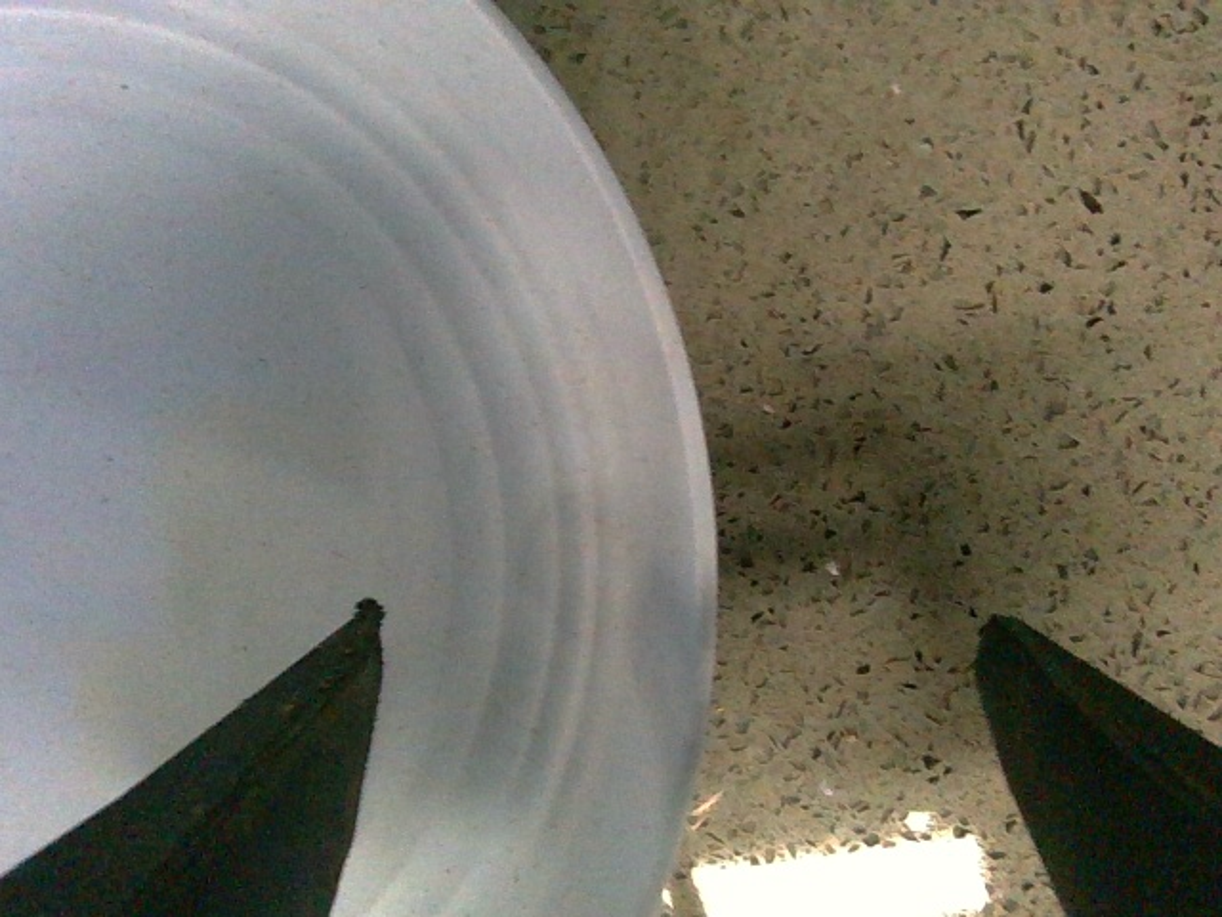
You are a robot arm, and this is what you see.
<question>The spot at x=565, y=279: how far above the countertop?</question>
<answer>1.7 cm</answer>
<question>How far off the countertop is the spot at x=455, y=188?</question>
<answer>1.5 cm</answer>
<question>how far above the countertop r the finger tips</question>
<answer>1.9 cm</answer>
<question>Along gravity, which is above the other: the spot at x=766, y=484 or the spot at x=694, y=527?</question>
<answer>the spot at x=694, y=527</answer>
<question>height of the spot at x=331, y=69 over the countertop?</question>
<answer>1.7 cm</answer>
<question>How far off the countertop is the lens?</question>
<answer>12.1 cm</answer>
